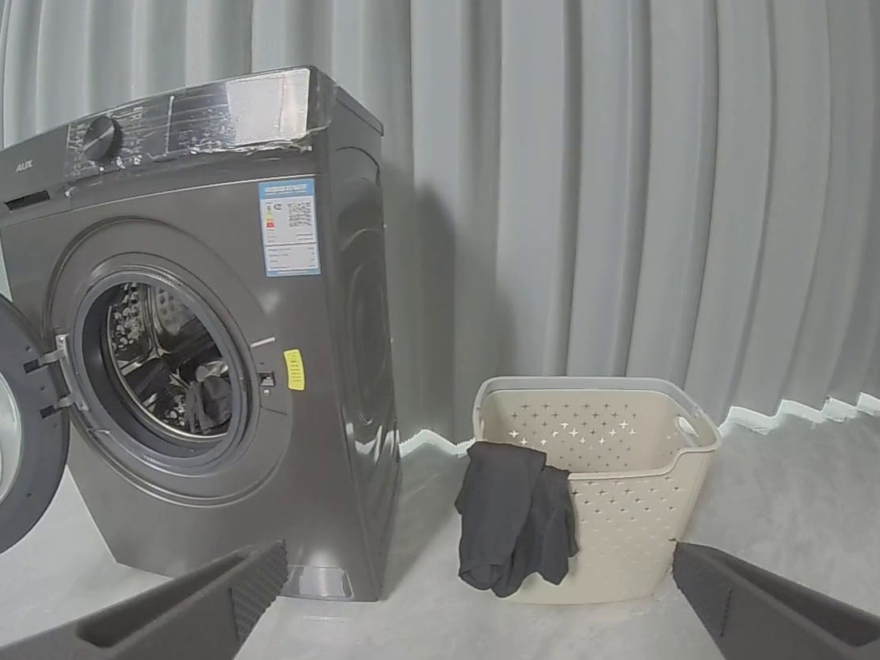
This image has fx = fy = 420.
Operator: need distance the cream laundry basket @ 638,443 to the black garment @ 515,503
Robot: Looks like 393 mm.
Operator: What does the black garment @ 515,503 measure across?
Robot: Somewhere near 160 mm.
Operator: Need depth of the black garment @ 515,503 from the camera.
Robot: Maybe 540 mm.
